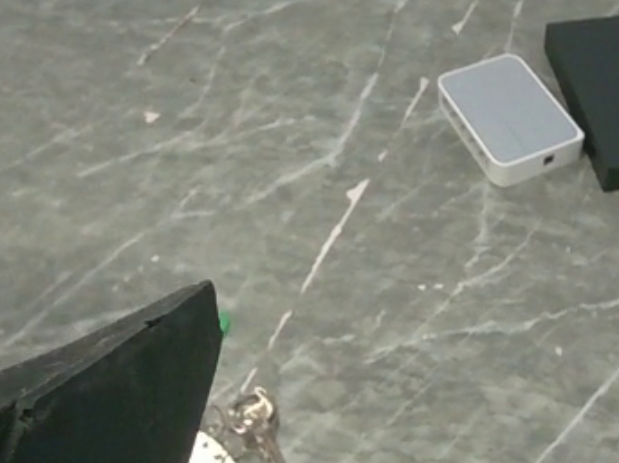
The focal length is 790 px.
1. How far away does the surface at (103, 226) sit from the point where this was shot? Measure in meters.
0.559 m
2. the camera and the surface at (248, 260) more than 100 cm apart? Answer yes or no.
no
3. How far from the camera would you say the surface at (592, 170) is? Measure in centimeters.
52.1 cm
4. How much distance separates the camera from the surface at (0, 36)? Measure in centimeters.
71.1 cm
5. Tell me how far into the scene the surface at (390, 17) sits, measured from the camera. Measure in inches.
25.9 in
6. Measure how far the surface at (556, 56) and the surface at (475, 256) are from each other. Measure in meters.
0.182 m
